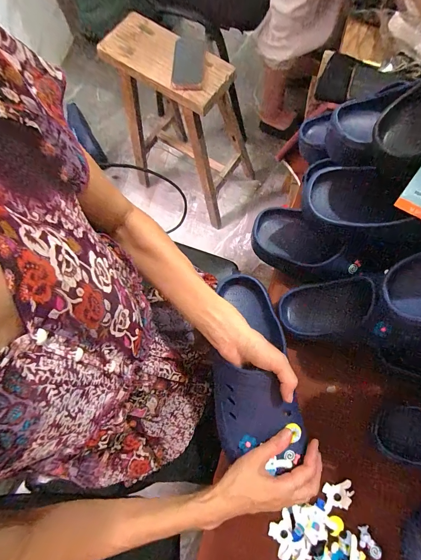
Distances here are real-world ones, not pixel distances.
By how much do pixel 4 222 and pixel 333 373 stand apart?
1.429 ft

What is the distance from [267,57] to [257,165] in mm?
375

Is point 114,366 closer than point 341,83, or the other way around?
point 114,366

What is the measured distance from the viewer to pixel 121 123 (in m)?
1.67

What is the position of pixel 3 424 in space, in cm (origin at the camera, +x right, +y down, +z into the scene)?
(-15.0, 11.1, 23.1)

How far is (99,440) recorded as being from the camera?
34.6 cm

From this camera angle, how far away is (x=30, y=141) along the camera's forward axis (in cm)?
24.5

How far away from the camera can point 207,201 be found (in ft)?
3.96

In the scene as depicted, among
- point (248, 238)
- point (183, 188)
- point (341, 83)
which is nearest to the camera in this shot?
point (341, 83)

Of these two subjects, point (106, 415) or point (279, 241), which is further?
point (279, 241)

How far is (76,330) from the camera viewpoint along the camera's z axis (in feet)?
0.91

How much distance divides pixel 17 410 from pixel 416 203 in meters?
0.43

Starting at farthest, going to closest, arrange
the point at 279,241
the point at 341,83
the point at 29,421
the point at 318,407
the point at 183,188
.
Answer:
1. the point at 183,188
2. the point at 341,83
3. the point at 279,241
4. the point at 318,407
5. the point at 29,421

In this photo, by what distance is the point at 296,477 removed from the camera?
1.031ft

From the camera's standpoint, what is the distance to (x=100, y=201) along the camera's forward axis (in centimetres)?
39.8

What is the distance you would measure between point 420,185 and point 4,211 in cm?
37.7

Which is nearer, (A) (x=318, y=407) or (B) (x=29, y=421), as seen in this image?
(B) (x=29, y=421)

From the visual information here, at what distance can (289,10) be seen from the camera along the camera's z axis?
3.256 ft

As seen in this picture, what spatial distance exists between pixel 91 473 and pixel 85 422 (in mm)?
236

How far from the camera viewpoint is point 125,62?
0.95 m

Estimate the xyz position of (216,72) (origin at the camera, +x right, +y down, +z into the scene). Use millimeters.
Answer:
(31, -561, 900)

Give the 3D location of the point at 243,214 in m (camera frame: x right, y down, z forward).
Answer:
(0.163, -0.274, 1.342)

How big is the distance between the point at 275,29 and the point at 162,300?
1.07 meters
